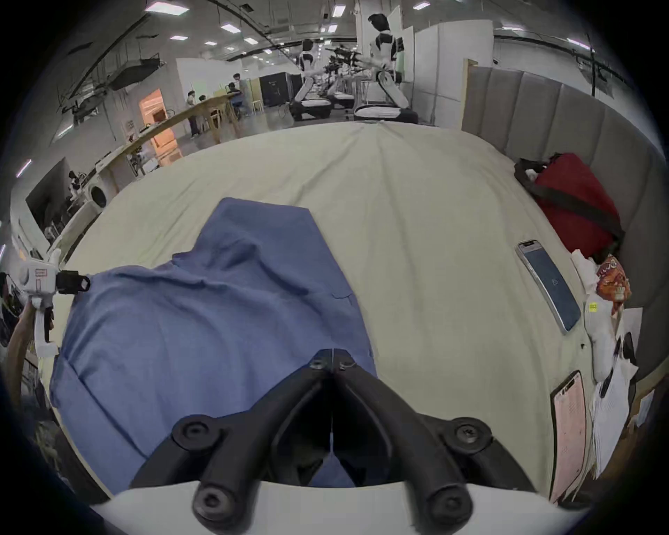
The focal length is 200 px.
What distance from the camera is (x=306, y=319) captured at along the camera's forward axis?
0.513 feet

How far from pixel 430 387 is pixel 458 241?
17.0 centimetres

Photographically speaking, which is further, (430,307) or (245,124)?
(245,124)

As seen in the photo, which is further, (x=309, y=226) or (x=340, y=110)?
(x=340, y=110)

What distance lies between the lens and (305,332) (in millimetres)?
149

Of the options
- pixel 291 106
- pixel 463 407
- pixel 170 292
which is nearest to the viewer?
pixel 463 407

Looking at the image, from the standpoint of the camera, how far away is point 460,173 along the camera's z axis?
325 mm

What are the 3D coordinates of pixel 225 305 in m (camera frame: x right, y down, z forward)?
(-0.104, 0.036, 0.168)

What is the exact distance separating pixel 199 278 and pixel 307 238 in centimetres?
13.3

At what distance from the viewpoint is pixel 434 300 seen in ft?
0.541

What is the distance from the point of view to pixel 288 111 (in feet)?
9.160

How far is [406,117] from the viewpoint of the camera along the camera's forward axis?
5.285 ft

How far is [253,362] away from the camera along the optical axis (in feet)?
0.450

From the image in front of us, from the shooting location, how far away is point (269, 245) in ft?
0.712

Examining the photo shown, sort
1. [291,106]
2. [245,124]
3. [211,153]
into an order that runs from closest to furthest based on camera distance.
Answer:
[211,153] < [291,106] < [245,124]

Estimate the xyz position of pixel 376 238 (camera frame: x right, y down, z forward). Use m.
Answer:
(0.047, -0.033, 0.218)

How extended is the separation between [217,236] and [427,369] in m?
0.280

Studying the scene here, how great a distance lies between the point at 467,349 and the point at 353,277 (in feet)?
0.405

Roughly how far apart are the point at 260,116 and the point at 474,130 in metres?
5.596

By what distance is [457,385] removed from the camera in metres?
0.117

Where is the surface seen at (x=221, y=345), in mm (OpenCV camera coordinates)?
(-97, 67, 144)

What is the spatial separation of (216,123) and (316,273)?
22.544ft

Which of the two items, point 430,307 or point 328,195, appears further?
point 328,195
